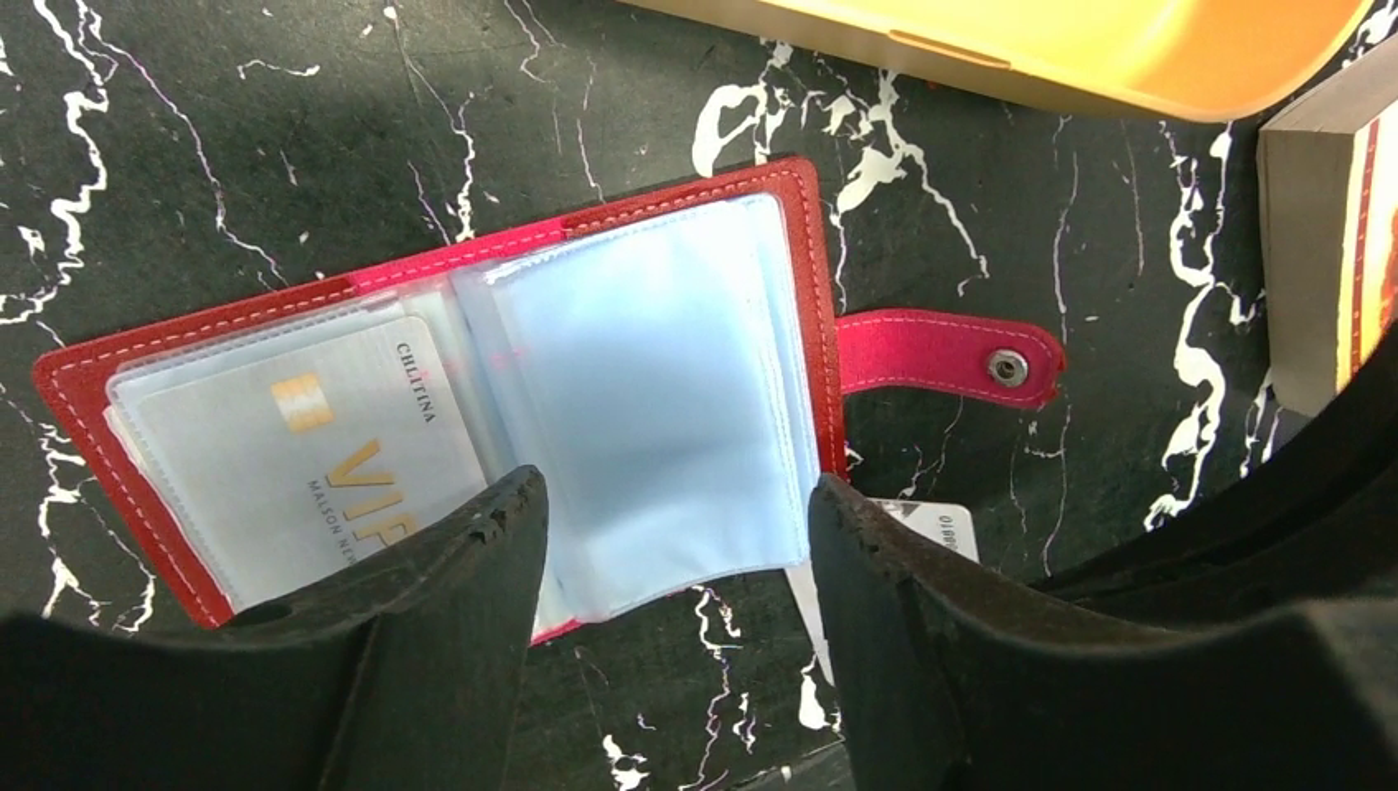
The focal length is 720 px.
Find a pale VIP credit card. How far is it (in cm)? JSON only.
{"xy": [307, 452], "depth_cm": 14.3}
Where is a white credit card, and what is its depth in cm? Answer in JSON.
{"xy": [938, 519], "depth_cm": 16.6}
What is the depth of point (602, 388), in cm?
15.7
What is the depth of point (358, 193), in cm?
13.7
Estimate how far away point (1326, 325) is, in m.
0.215
